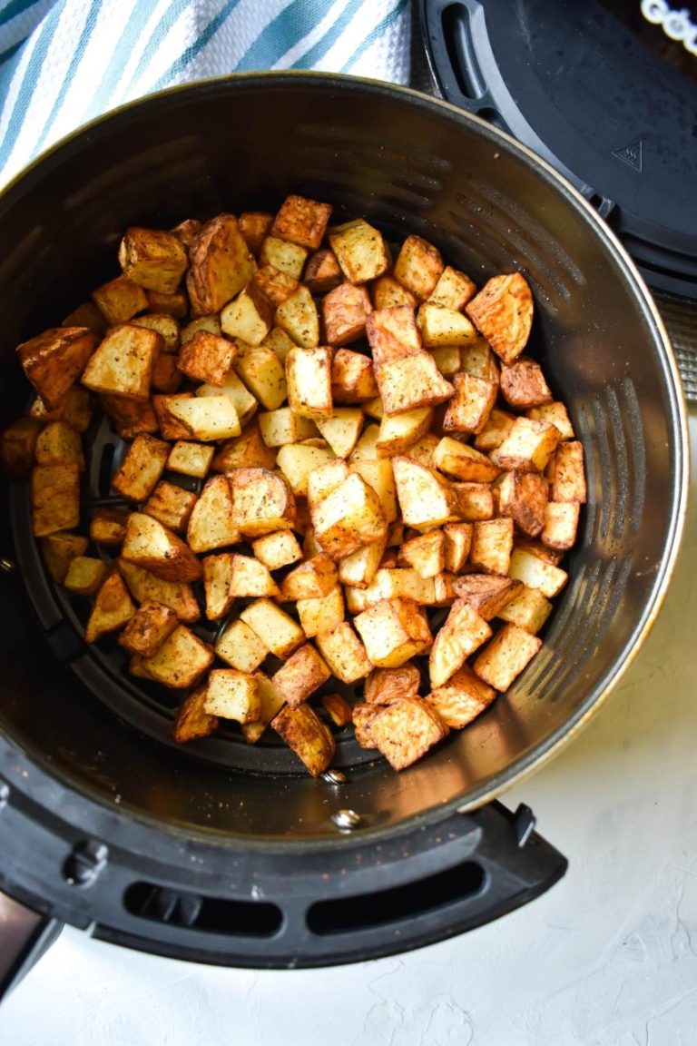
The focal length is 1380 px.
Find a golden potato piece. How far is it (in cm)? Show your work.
Location: (56, 360)
Edges: (34, 387), (83, 327)
Apparent size = sqrt((83 - 34)**2 + (387 - 327)**2) = 77 px
Physical size ~ 2.4 cm
Depth = focal length * physical size / apparent size = 1380 * 2.4 / 77 = 43.0 cm
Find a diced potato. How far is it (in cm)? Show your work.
Location: (218, 265)
Edges: (205, 315), (231, 214)
Apparent size = sqrt((231 - 205)**2 + (315 - 214)**2) = 104 px
Physical size ~ 3.3 cm
Depth = focal length * physical size / apparent size = 1380 * 3.3 / 104 = 43.8 cm
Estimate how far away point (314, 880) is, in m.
0.359
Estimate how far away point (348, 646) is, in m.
0.436
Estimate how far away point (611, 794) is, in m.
0.466
